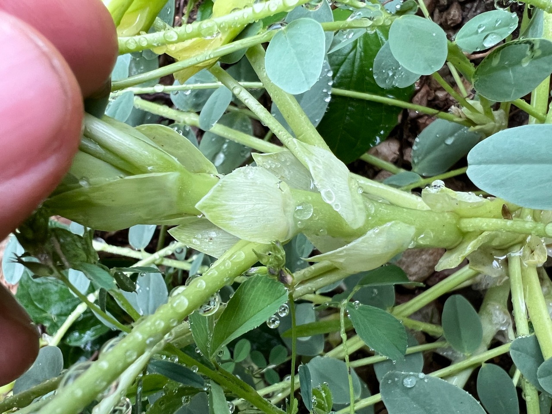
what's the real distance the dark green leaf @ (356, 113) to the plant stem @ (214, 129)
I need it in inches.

0.9

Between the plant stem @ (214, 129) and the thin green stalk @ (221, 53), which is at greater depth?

plant stem

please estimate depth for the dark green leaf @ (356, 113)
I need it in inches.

3.5

